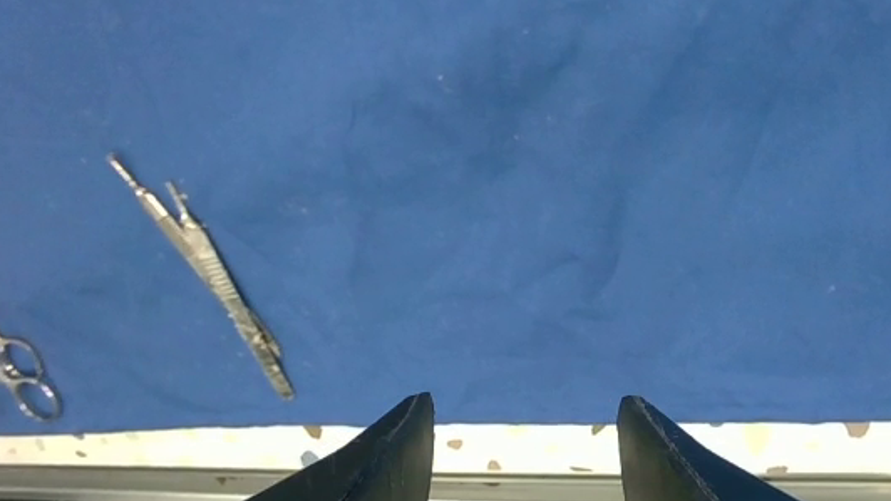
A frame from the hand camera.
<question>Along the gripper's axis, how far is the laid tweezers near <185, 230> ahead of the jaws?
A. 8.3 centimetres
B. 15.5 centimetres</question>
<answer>B. 15.5 centimetres</answer>
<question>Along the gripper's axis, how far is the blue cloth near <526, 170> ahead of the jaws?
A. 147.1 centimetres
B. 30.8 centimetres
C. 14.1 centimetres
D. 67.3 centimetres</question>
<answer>C. 14.1 centimetres</answer>
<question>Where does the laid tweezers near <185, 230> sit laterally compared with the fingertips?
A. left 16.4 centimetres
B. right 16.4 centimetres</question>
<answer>A. left 16.4 centimetres</answer>
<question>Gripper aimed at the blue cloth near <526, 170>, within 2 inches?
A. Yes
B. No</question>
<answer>A. Yes</answer>
